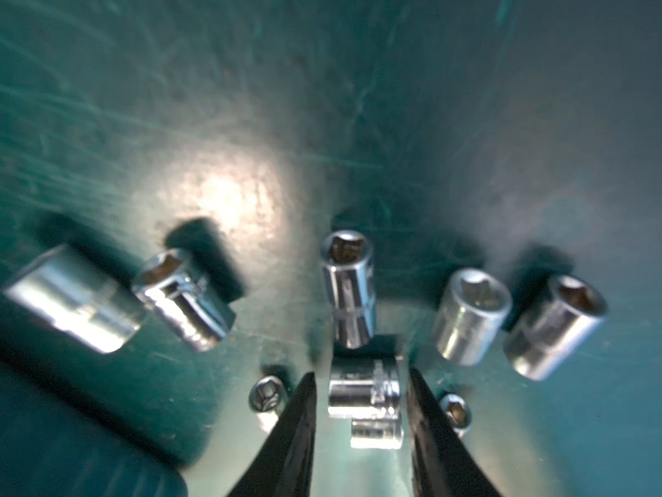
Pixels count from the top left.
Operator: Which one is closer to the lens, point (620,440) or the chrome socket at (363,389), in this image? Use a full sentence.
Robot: Measured from the camera, the closer of point (620,440) and the chrome socket at (363,389) is the chrome socket at (363,389).
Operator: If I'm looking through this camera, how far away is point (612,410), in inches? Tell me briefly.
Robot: The camera is separated from point (612,410) by 4.0in.
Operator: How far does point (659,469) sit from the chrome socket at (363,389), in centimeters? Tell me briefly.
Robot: The chrome socket at (363,389) and point (659,469) are 19.8cm apart.
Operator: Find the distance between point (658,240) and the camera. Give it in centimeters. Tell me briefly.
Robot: Along the camera's viewing axis, point (658,240) is 5.5cm out.
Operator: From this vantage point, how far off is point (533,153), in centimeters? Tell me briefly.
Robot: Point (533,153) lies at roughly 4.6cm from the camera.
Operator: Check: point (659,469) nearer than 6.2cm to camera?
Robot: No
